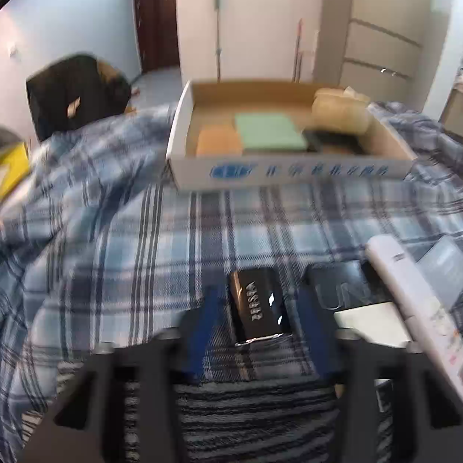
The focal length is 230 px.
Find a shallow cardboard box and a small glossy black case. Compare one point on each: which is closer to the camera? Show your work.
Shallow cardboard box: at (206, 103), depth: about 27.9 cm
Small glossy black case: at (259, 313), depth: about 10.1 cm
Compare the depths: 10.1 < 27.9
Answer: small glossy black case
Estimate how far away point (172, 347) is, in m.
0.070
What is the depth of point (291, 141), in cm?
22.2
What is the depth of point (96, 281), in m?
0.132
